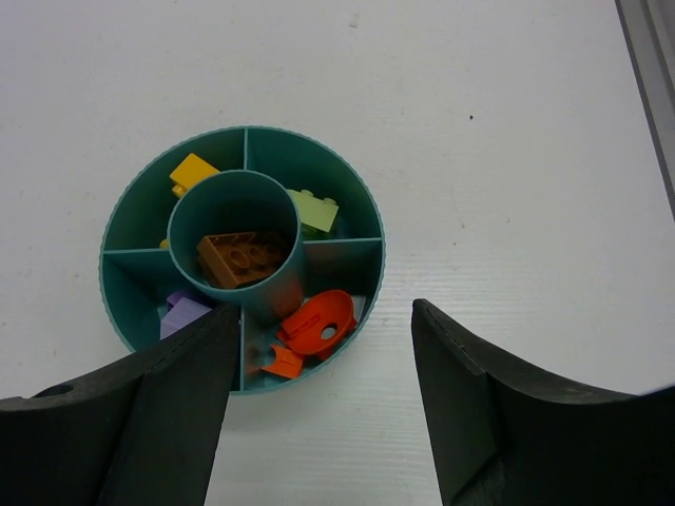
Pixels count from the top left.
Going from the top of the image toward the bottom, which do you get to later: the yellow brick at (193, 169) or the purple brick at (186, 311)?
the purple brick

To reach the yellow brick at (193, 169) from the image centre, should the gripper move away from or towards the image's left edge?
towards

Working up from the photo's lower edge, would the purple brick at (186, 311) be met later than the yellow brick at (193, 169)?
no

